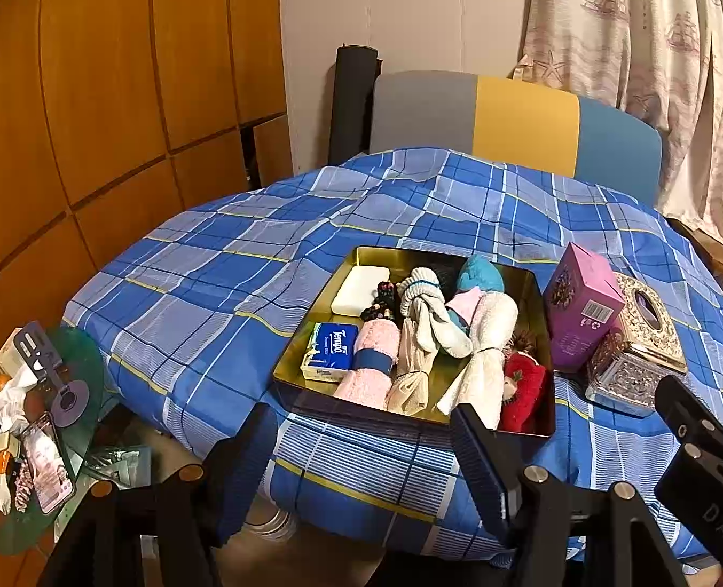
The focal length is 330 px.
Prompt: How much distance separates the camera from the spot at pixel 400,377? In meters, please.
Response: 0.330 meters.

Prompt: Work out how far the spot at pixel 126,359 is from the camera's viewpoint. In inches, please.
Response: 15.7 inches.

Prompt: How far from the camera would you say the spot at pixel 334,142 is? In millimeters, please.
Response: 1294 millimeters.

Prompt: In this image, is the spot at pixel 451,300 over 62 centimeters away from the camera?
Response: No.

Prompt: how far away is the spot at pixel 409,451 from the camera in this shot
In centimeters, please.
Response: 28.6 centimeters.

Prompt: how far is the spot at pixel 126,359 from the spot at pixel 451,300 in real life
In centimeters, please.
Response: 48.7 centimeters.

